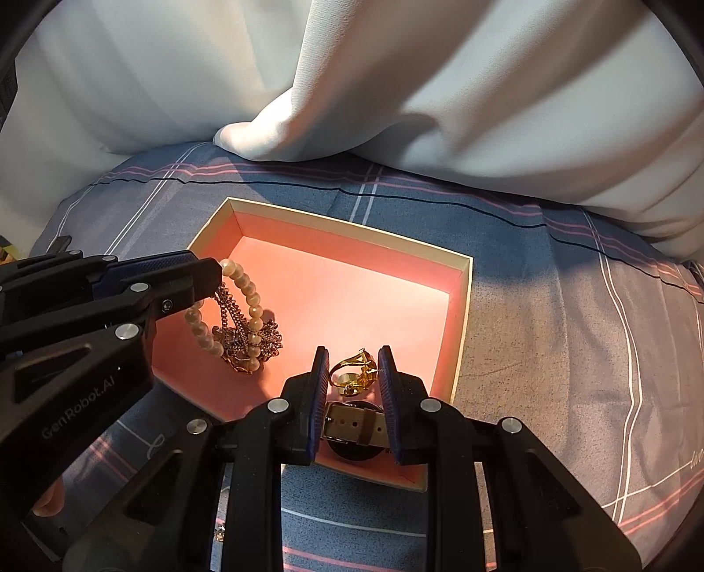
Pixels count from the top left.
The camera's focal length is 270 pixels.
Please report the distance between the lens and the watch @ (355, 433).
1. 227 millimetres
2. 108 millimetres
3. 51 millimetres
2
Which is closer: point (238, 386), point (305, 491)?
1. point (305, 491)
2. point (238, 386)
1
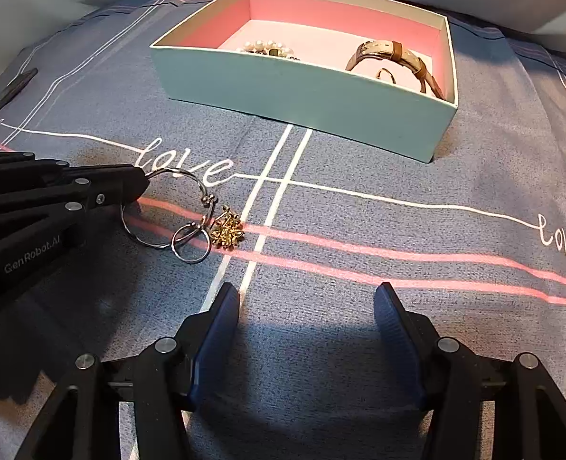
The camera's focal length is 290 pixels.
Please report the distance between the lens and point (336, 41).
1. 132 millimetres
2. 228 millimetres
2
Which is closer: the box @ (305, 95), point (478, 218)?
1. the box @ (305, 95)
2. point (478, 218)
2
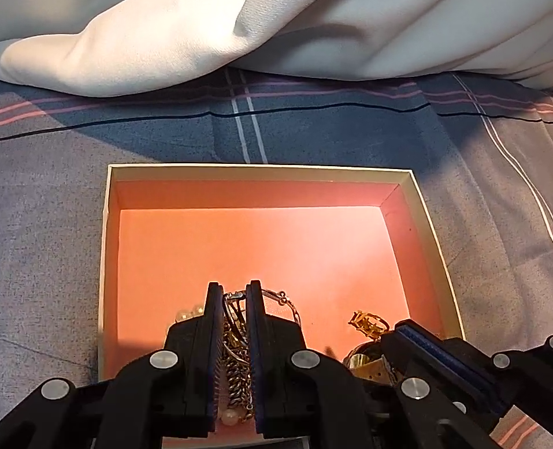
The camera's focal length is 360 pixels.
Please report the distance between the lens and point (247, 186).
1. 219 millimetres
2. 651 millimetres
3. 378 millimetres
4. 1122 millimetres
1
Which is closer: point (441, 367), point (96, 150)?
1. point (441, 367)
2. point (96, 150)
1
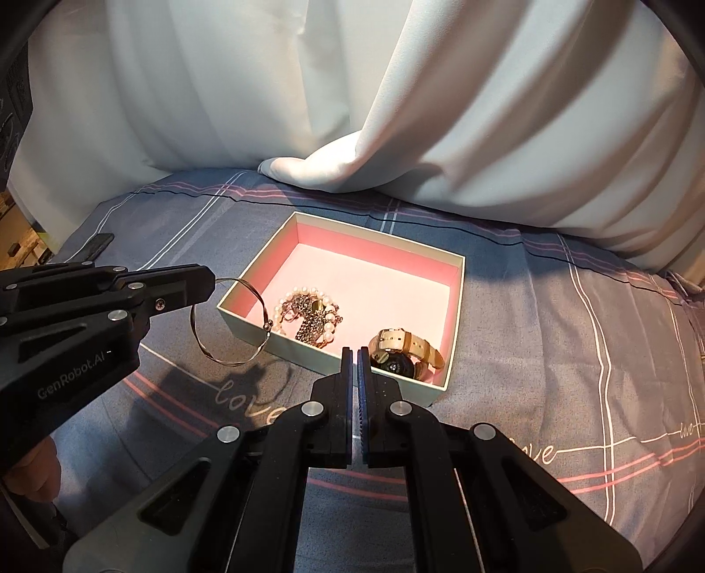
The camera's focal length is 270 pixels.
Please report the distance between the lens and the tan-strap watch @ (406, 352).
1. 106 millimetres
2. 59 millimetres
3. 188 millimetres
3
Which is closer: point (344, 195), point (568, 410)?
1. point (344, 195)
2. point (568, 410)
2
